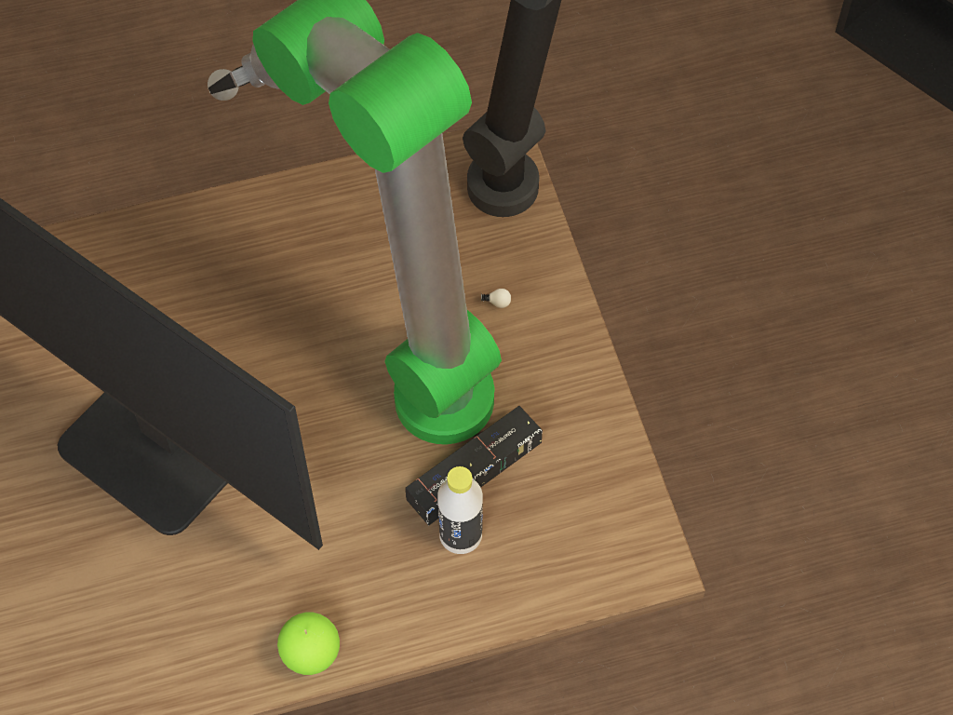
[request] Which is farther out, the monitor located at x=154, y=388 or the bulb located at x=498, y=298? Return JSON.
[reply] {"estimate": "bulb"}
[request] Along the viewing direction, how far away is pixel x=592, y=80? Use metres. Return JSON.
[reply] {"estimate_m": 3.5}
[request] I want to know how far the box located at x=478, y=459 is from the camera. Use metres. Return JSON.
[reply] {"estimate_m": 2.2}
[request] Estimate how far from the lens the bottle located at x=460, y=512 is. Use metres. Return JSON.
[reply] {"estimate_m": 2.1}
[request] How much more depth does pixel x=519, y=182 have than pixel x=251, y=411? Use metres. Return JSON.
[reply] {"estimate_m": 0.6}
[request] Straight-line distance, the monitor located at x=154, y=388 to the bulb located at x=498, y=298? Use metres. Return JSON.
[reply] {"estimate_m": 0.5}
